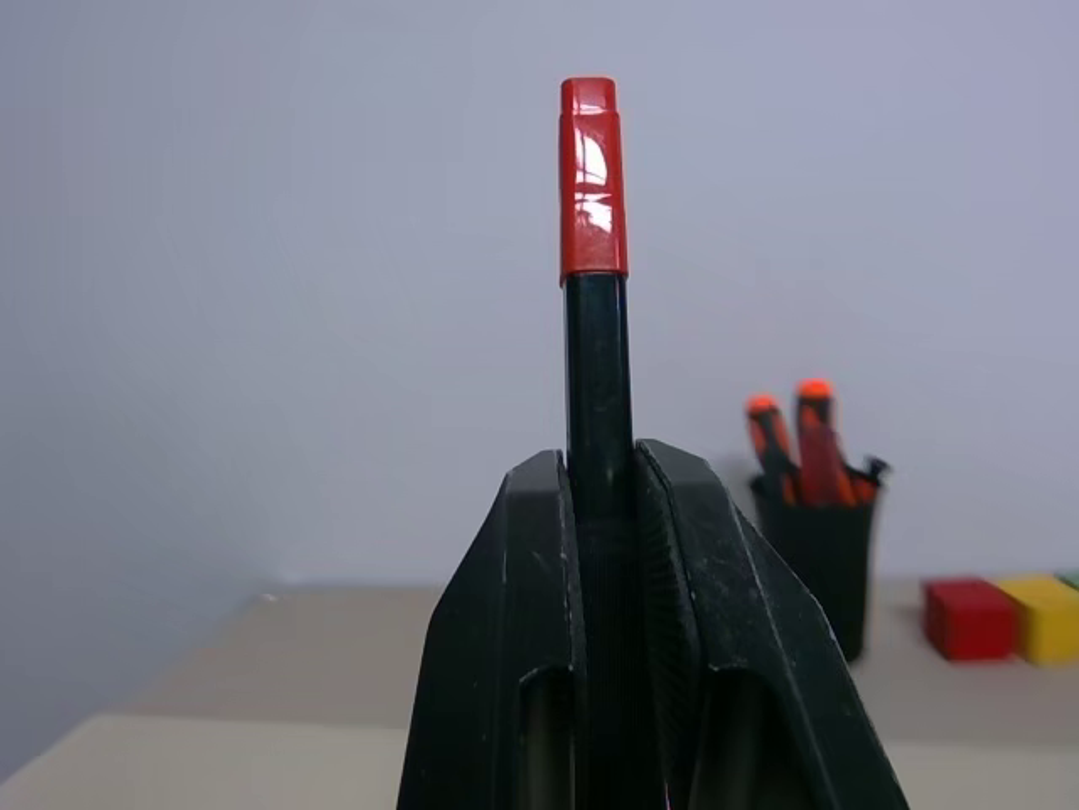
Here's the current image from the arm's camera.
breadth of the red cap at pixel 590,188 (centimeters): 1.0
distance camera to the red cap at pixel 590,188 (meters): 0.108
